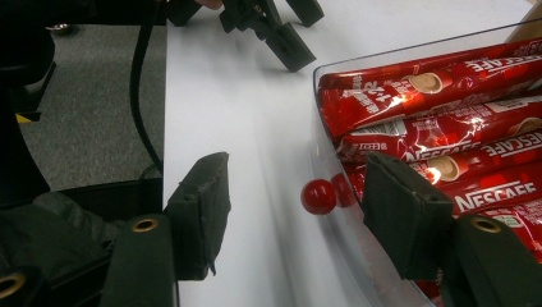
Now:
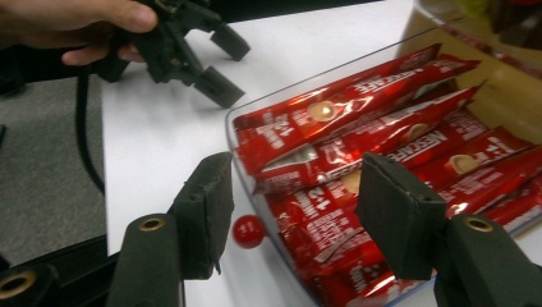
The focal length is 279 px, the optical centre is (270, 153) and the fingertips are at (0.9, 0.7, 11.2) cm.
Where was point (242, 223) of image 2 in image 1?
[315, 186]
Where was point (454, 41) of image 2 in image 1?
out of view
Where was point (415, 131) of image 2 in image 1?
[526, 125]
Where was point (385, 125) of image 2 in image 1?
[491, 113]
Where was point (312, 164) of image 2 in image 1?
[401, 139]
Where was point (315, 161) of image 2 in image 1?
[404, 137]
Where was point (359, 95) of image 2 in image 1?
[471, 72]
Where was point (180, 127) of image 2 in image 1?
[244, 82]
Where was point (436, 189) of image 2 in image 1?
[537, 192]
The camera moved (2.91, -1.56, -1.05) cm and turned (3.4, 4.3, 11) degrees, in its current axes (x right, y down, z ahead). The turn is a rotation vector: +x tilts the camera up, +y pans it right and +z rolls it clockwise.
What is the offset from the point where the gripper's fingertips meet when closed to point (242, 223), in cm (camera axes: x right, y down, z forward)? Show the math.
In image 1: (315, 186)
Lens distortion: small
With the camera's turn undone = (315, 186) rotated by (-3.4, -4.3, -11) degrees = (301, 195)
Parallax in x = 301 - 242 = 59 px
Pixels from centre = 301 - 270 = 31 px
Depth = (focal length * move right - pixels from centre * move ahead) / parallax = (279 * 2.91 - 31 * (-1.05)) / 59 = (811.89 - (-32.55)) / 59 = 844.44 / 59 = 14.3 cm
Right of the camera = (x - centre x) * depth / focal length = (242 - 270) * 14.3 / 279 = -1.4 cm
Down from the camera = (y - centre y) * depth / focal length = (223 - 153) * 14.3 / 279 = 3.6 cm
From the fingertips = (right, down, depth) - fingertips = (-1.4, 3.6, 14.3) - (0.9, 0.7, 11.2) = (-2.3, 2.9, 3.1) cm
Would closing now pinch that exact spot? no
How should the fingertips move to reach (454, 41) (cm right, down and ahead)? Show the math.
In image 1: out of view, so can't triangulate
Estimated depth: about 17.2 cm
Right of the camera: about 11.5 cm
Down from the camera: about -7.0 cm
From the fingertips = (right, down, depth) - fingertips = (11.5, -7.0, 17.2) - (0.9, 0.7, 11.2) = (10.6, -7.7, 6.0) cm
Would closing now pinch that exact spot? no
